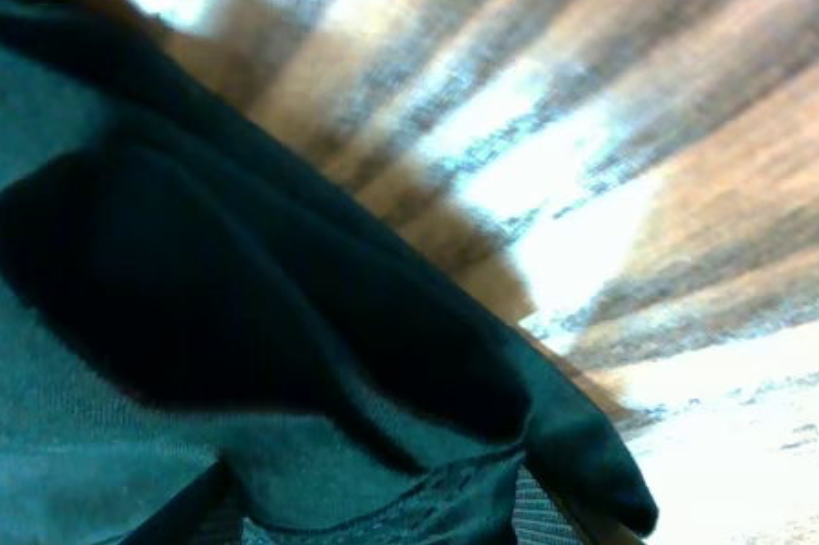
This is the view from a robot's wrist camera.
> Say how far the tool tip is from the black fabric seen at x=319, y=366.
Roughly 0.029 meters.
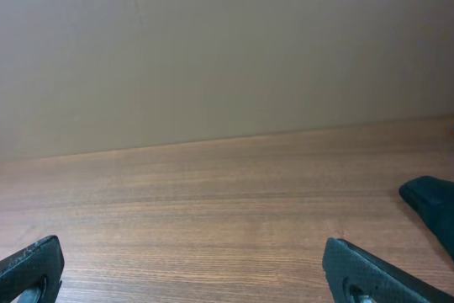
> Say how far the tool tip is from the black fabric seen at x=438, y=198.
Roughly 0.347 meters.
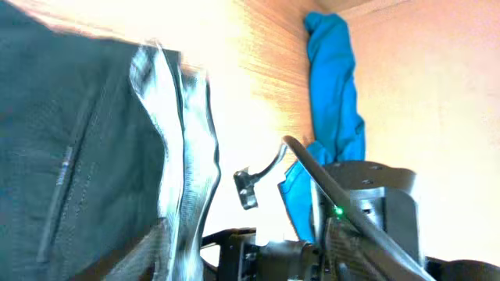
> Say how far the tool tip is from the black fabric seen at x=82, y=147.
Roughly 0.197 meters.
